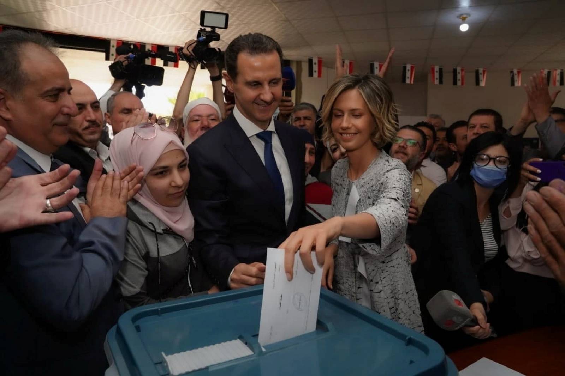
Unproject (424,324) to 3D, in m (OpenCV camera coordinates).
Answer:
(0.75, 0.72, 2.05)

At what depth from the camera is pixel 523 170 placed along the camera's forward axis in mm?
1988

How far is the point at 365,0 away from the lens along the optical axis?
17.0ft

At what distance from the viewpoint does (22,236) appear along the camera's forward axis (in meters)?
0.86

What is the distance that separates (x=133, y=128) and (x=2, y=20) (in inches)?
247

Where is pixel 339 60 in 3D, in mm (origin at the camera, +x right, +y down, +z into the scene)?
(329, -732, 2223)

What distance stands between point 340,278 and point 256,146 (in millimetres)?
613

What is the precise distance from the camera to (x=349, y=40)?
710 cm

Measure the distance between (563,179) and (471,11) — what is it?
533 centimetres

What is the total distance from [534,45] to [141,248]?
849 centimetres

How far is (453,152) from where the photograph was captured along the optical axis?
4410mm

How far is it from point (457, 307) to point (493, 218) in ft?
3.82

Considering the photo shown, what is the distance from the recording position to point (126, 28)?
6.41 m

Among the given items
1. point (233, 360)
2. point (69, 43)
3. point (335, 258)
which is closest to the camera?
point (233, 360)

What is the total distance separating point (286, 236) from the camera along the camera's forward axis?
1.51 metres

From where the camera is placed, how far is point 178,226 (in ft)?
4.57

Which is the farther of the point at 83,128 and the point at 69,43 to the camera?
the point at 69,43

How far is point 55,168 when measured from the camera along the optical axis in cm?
122

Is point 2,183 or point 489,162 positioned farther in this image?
point 489,162

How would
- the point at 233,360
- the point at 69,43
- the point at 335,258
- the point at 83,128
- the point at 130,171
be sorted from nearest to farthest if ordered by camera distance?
the point at 233,360, the point at 130,171, the point at 335,258, the point at 83,128, the point at 69,43

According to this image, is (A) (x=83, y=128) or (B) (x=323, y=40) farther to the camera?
(B) (x=323, y=40)

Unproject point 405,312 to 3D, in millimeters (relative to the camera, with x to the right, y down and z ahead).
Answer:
(445, 452, 1402)

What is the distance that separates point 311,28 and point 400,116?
266 centimetres
